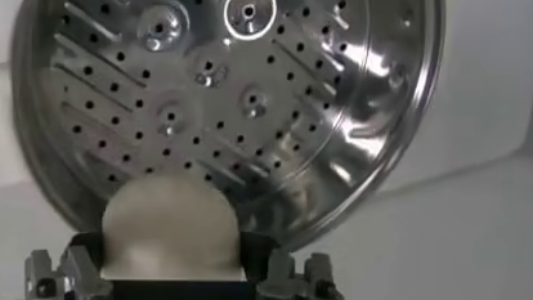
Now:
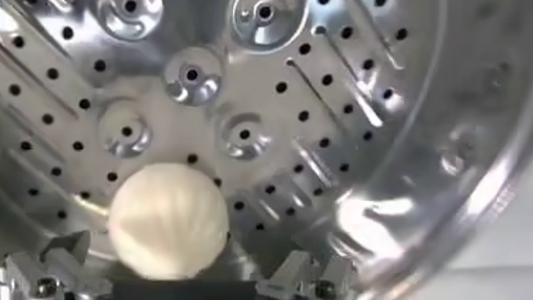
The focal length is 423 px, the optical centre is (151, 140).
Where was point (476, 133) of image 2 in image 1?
[407, 57]
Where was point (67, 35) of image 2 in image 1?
[120, 58]
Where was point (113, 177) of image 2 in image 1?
[167, 152]
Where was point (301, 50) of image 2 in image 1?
[279, 31]
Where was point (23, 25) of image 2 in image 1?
[90, 57]
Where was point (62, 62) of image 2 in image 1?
[120, 77]
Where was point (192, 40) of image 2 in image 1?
[204, 42]
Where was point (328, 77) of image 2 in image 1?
[301, 45]
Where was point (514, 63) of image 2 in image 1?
[414, 8]
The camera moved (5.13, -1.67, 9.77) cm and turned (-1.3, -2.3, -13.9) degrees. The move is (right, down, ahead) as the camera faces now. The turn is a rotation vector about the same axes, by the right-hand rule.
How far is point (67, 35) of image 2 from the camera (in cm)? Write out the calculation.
Match in image 1: (120, 58)
Lens distortion: small
With the camera's turn undone = (120, 58) rotated by (1.3, 2.3, 13.9) degrees = (159, 45)
Parallax in x = 159 - 67 = 92 px
Pixels from centre = 159 - 151 = 8 px
Depth = (focal length * move right - pixels from centre * move ahead) / parallax = (423 * 5.13 - 8 * 9.77) / 92 = (2169.99 - 78.16) / 92 = 2091.83 / 92 = 22.7 cm
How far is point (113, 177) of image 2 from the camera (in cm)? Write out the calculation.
Match in image 1: (167, 152)
Lens distortion: small
With the camera's turn undone = (167, 152) rotated by (1.3, 2.3, 13.9) degrees = (182, 148)
Parallax in x = 182 - 113 = 69 px
Pixels from centre = 182 - 151 = 31 px
Depth = (focal length * move right - pixels from centre * move ahead) / parallax = (423 * 5.13 - 31 * 9.77) / 69 = (2169.99 - 302.87) / 69 = 1867.12 / 69 = 27.1 cm
